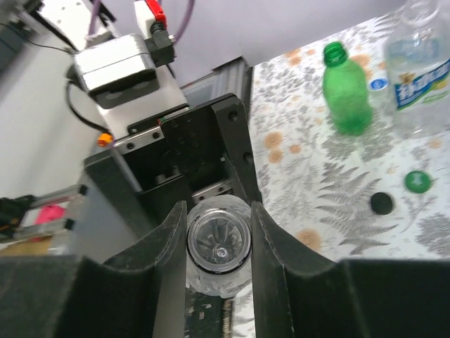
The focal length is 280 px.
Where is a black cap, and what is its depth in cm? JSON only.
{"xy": [382, 203], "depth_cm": 36.9}
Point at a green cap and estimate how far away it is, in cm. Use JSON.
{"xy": [335, 53], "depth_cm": 35.2}
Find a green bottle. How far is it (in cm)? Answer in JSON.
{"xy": [346, 93], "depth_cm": 37.8}
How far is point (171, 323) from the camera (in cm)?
7.7
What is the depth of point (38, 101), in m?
2.17
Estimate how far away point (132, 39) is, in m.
0.16
